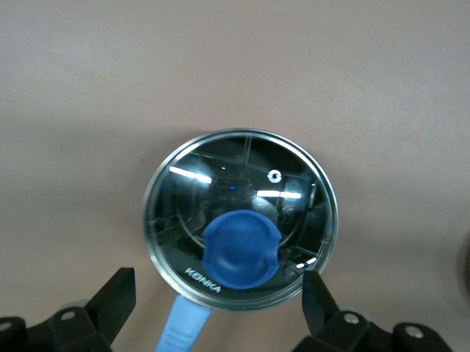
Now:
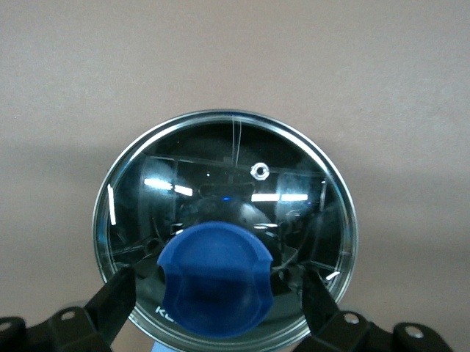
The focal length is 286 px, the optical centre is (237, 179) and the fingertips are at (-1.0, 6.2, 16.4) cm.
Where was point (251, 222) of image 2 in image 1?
[264, 212]
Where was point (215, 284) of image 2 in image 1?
[240, 253]
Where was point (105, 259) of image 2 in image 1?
[148, 226]
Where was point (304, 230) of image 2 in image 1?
[295, 222]
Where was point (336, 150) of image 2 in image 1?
[327, 161]
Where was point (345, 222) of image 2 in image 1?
[329, 218]
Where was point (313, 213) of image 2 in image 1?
[304, 208]
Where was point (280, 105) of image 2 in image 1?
[287, 121]
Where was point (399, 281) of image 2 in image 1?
[364, 267]
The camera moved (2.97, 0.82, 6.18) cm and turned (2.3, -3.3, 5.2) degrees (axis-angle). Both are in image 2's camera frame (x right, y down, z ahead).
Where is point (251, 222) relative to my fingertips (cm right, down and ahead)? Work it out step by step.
In image 1: (264, 212)
Lens distortion: small
With the camera's turn undone = (264, 212) rotated by (-2.3, 3.3, -5.2) degrees = (284, 221)
Shift in x = 284 - 251 = 33 px
Pixels from centre = 284 - 237 = 47 px
Depth = (focal length × move right - pixels from centre × move ahead) / shift = (286 × 2.97 - 47 × 6.18) / 33 = (849.42 - 290.46) / 33 = 558.96 / 33 = 16.9 cm
Right of the camera = (x - centre x) × depth / focal length = (251 - 237) × 16.9 / 286 = 0.8 cm
Down from the camera = (y - centre y) × depth / focal length = (222 - 179) × 16.9 / 286 = 2.5 cm
From the fingertips = (right, down, depth) - fingertips = (0.8, 2.5, 16.9) - (-1.0, 6.2, 16.4) = (1.8, -3.7, 0.5) cm
Between the fingers? no
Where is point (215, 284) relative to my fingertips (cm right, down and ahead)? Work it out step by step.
In image 1: (240, 253)
Lens distortion: small
With the camera's turn undone = (240, 253) rotated by (-2.3, 3.3, -5.2) degrees = (264, 264)
Shift in x = 264 - 215 = 49 px
Pixels from centre = 264 - 237 = 27 px
Depth = (focal length × move right - pixels from centre × move ahead) / shift = (286 × 2.97 - 27 × 6.18) / 49 = (849.42 - 166.86) / 49 = 682.56 / 49 = 13.9 cm
Right of the camera = (x - centre x) × depth / focal length = (215 - 237) × 13.9 / 286 = -1.1 cm
Down from the camera = (y - centre y) × depth / focal length = (284 - 179) × 13.9 / 286 = 5.1 cm
From the fingertips = (right, down, depth) - fingertips = (-1.1, 5.1, 13.9) - (-1.0, 6.2, 16.4) = (-0.1, -1.1, -2.5) cm
Between the fingers? maybe
